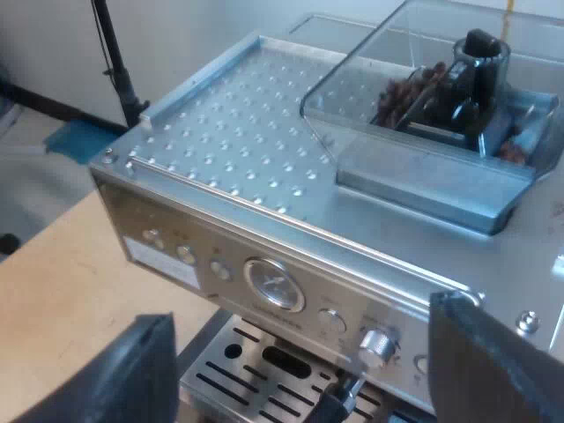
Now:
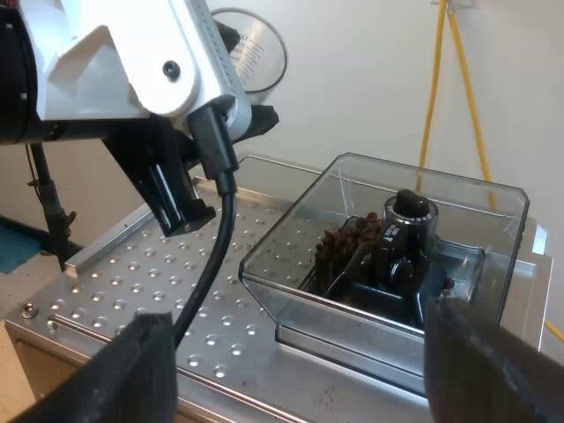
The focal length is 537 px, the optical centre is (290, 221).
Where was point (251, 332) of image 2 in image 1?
[311, 177]
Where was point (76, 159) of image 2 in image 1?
[147, 48]
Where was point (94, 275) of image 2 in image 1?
[167, 127]
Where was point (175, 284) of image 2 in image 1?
[241, 135]
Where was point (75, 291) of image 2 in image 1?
[150, 141]
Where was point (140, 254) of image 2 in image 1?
[208, 109]
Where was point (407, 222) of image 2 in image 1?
[476, 63]
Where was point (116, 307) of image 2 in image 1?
[187, 154]
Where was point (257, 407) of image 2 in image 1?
[316, 237]
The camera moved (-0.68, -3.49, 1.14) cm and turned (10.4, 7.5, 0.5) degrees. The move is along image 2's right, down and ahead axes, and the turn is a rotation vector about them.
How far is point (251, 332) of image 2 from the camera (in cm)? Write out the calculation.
In image 1: (311, 177)
Lens distortion: small
Corrected for the turn = (311, 177) rotated by (-10.4, -7.5, -0.5) degrees = (240, 275)
Shift in y = 275 - 332 = -57 px
Pixels from centre = 275 - 221 = 54 px
Depth = (focal length * move down - pixels from centre * move ahead) / shift = (537 * (-3.49) - 54 * 1.14) / (-57) = (-1874.13 - 61.56) / (-57) = -1935.69 / (-57) = 34.0 cm
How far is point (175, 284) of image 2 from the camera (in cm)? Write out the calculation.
In image 1: (241, 135)
Lens distortion: small
Corrected for the turn = (241, 135) rotated by (-10.4, -7.5, -0.5) degrees = (169, 233)
Shift in y = 233 - 284 = -51 px
Pixels from centre = 233 - 221 = 12 px
Depth = (focal length * move down - pixels from centre * move ahead) / shift = (537 * (-3.49) - 12 * 1.14) / (-51) = (-1874.13 - 13.68) / (-51) = -1887.81 / (-51) = 37.0 cm
